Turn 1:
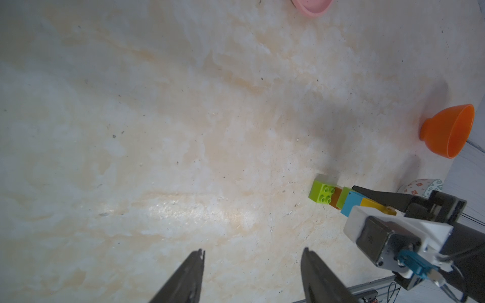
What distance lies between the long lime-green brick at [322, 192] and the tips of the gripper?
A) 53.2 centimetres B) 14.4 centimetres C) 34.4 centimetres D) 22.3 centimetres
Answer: D
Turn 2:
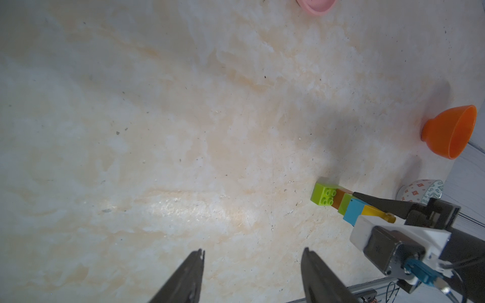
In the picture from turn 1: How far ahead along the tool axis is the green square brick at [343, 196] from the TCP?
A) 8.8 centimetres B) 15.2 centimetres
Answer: B
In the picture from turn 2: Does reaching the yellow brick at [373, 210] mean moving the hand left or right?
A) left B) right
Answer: B
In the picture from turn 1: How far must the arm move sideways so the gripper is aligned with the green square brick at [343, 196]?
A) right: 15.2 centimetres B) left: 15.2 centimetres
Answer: A
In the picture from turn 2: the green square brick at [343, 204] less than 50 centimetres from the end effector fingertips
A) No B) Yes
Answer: B
